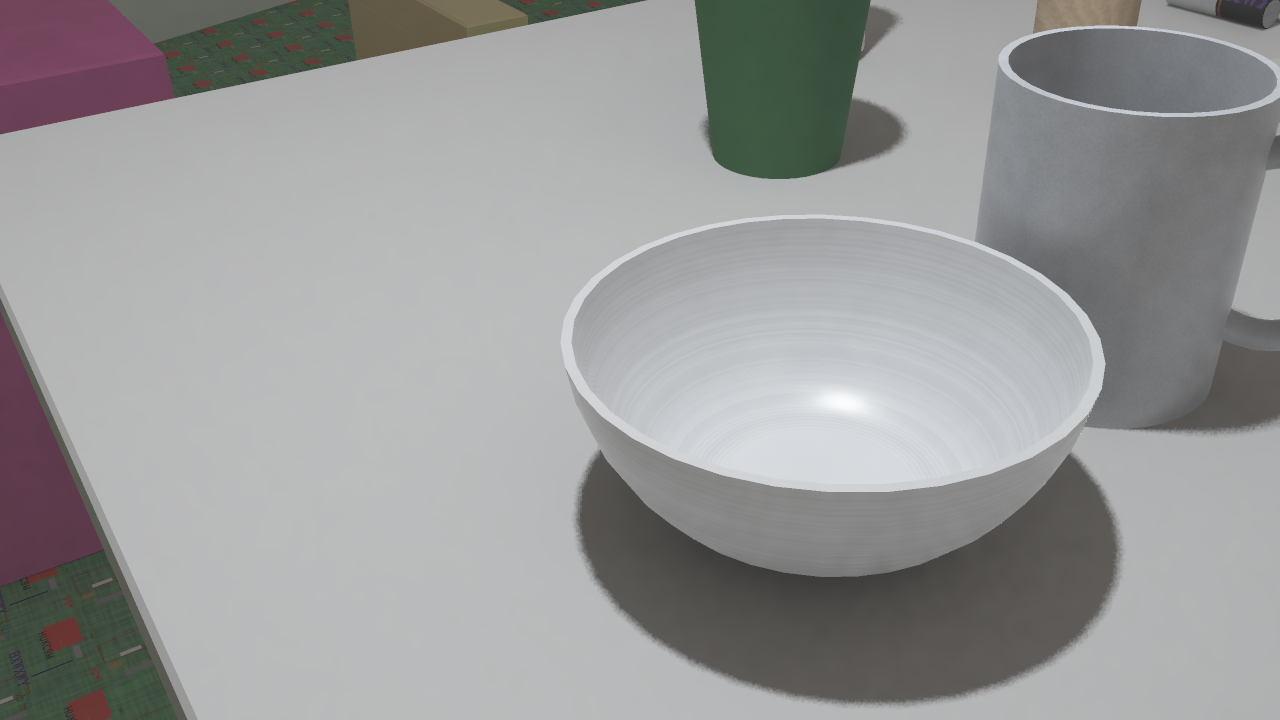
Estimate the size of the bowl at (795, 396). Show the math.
Actual span: about 13.2 cm
Opposite edges: (574, 396), (1097, 396)
Span in pixels = 1097 - 574 = 523 px
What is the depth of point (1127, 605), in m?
0.34
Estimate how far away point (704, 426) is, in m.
0.40
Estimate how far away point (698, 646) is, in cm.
32.7
